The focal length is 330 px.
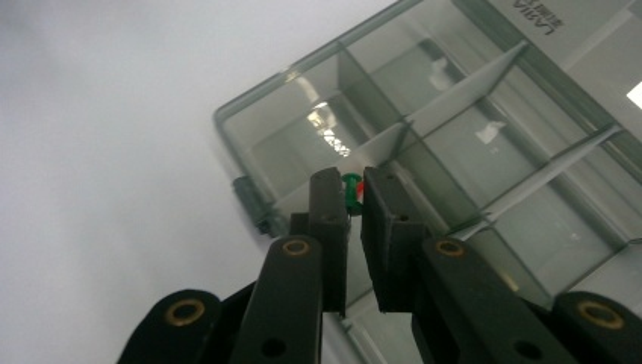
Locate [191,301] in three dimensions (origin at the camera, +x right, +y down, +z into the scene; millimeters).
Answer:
(-23, 22, 60)

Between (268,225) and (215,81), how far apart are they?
10.1cm

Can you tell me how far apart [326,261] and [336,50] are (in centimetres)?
10.7

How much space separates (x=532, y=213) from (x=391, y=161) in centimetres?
7.1

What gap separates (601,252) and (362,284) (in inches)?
4.35

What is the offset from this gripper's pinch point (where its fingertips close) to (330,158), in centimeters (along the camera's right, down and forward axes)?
(-0.3, -1.8, 5.8)

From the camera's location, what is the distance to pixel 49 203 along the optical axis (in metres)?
0.17

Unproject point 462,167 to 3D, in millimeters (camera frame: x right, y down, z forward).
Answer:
(71, -7, 165)

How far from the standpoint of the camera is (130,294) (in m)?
0.16

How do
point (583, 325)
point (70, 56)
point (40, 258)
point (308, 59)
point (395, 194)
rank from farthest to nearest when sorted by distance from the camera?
point (70, 56) → point (40, 258) → point (308, 59) → point (395, 194) → point (583, 325)

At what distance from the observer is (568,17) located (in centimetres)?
17.7

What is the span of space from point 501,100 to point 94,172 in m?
0.22

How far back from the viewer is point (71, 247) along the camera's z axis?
16.7 centimetres

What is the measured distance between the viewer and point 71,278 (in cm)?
16.3

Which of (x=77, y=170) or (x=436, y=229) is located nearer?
(x=436, y=229)

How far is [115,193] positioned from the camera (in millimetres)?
174

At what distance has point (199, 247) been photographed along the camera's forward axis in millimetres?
163

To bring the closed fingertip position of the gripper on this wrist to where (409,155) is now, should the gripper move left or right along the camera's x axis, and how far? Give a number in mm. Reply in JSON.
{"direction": "right", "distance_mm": 31}

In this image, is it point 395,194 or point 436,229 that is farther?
point 436,229

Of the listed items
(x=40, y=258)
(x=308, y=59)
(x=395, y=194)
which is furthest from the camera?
(x=40, y=258)

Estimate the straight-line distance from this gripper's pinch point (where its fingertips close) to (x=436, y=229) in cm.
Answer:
6.6

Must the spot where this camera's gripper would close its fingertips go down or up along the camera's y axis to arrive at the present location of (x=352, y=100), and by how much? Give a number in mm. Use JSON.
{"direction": "up", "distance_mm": 49}

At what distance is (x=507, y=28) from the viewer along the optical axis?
145 millimetres

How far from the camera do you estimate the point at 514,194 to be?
5.68 inches

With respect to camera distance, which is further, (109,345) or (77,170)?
(77,170)

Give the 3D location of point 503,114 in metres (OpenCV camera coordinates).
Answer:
(0.095, -0.035, 0.171)

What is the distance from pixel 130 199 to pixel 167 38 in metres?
0.10
